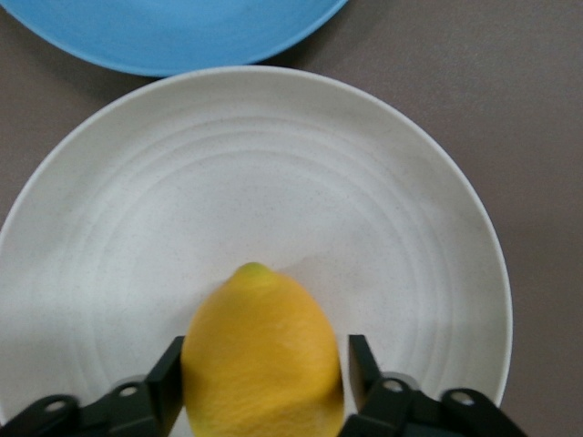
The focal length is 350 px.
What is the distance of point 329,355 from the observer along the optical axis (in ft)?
0.42

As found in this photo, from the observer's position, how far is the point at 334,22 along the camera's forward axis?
0.17 metres

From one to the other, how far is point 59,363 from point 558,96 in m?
0.27

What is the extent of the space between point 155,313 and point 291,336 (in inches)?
3.13

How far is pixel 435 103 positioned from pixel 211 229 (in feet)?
0.41

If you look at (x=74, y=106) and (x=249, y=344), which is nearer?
(x=249, y=344)

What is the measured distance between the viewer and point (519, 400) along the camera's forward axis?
0.594ft

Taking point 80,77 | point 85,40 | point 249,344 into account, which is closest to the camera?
point 249,344

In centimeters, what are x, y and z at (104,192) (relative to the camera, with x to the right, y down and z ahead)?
(-8.4, -1.2, 15.5)

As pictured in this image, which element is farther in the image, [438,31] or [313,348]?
[438,31]

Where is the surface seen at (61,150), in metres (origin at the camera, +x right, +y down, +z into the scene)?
(-0.092, -0.027, 0.138)

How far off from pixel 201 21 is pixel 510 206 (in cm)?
17.5

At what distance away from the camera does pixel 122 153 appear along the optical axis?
15.0 cm

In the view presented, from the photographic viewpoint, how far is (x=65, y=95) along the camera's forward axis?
0.17 metres

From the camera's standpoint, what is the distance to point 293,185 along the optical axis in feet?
0.54

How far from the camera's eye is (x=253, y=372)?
0.12 meters

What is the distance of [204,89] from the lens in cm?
14.2

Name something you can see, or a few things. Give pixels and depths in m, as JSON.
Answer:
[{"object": "lemon", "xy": [262, 356], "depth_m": 0.117}, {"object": "plate", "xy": [364, 201], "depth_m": 0.165}]
